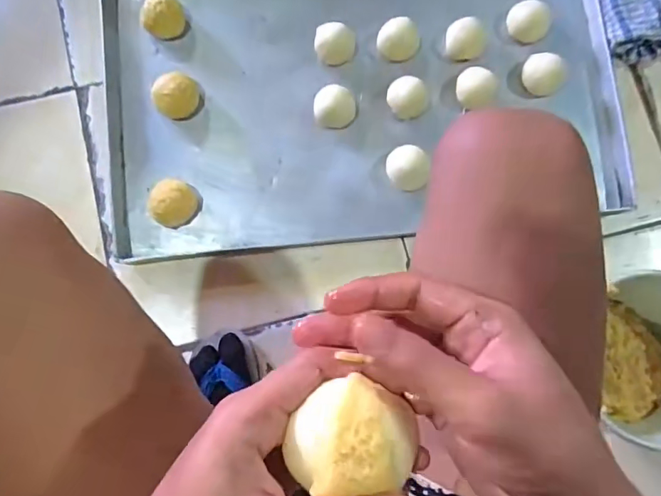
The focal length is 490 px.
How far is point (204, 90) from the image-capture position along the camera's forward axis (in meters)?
0.71

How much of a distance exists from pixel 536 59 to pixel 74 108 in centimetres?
67.7

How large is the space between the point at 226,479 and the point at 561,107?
75.4cm

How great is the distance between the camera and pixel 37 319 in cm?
30.1

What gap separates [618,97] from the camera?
0.70 m

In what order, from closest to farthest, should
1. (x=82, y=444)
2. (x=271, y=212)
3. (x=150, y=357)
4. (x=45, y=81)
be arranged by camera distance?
(x=82, y=444) < (x=150, y=357) < (x=271, y=212) < (x=45, y=81)

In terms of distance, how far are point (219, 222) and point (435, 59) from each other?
0.40 m

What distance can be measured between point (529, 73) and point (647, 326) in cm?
38.8

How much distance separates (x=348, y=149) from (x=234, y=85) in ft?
0.63

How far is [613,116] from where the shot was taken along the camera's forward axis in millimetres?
699

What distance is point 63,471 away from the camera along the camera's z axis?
28.8 centimetres

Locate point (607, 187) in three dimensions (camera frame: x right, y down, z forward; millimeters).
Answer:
(402, -87, 708)

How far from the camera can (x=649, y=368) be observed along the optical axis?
2.078 ft

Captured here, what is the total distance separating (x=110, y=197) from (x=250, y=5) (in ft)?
1.17

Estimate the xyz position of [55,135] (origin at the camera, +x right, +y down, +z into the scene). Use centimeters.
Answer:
(-39.3, -16.0, 69.6)

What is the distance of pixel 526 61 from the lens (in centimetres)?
71.3

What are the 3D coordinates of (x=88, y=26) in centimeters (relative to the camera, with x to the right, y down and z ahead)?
(-37.5, -34.3, 75.4)

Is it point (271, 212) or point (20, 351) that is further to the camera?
point (271, 212)

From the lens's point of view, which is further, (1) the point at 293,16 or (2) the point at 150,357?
(1) the point at 293,16

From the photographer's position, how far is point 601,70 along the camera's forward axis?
0.71 m

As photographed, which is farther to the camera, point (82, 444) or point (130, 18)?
point (130, 18)

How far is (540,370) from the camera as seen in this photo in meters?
0.20

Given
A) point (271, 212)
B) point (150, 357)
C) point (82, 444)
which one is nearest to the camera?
point (82, 444)
